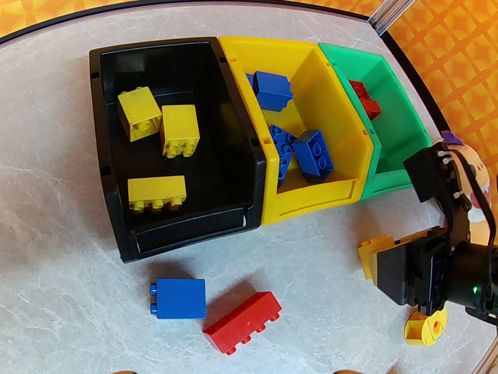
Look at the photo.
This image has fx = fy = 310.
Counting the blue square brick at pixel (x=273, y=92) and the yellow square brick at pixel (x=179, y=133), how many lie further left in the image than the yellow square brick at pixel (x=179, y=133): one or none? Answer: none
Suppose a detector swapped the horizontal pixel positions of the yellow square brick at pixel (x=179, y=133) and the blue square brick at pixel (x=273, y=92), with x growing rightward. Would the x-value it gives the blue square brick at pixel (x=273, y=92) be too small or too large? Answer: too small
